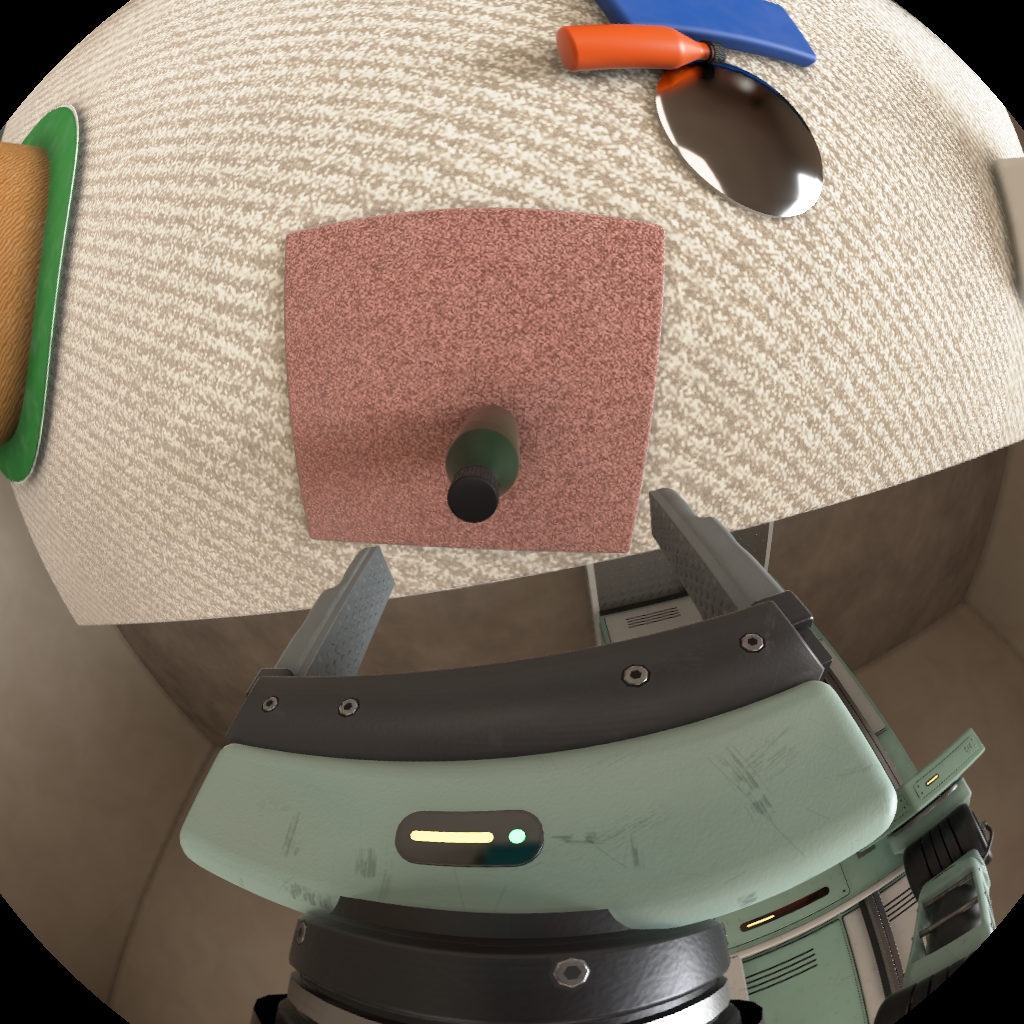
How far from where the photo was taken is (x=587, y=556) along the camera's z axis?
333 mm

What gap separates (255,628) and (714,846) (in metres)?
1.808

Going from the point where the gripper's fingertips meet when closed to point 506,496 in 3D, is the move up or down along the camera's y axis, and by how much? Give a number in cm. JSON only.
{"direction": "up", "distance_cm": 2.4}

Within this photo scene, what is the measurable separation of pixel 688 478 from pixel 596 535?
0.093 metres

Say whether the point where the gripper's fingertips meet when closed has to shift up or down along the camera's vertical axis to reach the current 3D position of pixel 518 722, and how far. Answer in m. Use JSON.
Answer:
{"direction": "down", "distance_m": 0.020}

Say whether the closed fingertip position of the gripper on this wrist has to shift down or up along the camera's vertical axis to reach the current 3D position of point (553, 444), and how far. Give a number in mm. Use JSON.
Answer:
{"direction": "up", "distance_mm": 62}

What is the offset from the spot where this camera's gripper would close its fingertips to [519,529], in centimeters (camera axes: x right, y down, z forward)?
(0.5, 0.3, 15.9)

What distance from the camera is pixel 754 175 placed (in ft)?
0.584

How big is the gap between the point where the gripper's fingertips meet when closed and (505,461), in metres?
0.051

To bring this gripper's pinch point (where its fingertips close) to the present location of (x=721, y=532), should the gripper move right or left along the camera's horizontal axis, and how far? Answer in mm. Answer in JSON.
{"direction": "right", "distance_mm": 62}

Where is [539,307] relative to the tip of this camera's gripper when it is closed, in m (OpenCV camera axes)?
(0.018, -0.152, 0.087)

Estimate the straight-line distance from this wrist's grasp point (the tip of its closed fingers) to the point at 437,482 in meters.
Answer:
0.158

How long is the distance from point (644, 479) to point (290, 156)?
41.4 centimetres

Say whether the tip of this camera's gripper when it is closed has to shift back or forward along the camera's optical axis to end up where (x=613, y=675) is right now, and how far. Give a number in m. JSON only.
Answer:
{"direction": "back", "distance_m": 0.096}

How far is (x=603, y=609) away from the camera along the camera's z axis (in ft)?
3.471

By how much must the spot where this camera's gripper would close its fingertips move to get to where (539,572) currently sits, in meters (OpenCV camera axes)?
(0.024, 0.043, 0.190)

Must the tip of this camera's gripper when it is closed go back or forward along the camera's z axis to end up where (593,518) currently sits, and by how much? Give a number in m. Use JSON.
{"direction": "forward", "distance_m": 0.154}

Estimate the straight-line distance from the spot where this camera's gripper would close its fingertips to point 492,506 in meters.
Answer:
0.019

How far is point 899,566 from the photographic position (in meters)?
1.208

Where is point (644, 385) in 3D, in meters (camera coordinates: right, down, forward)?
(0.097, -0.093, 0.261)
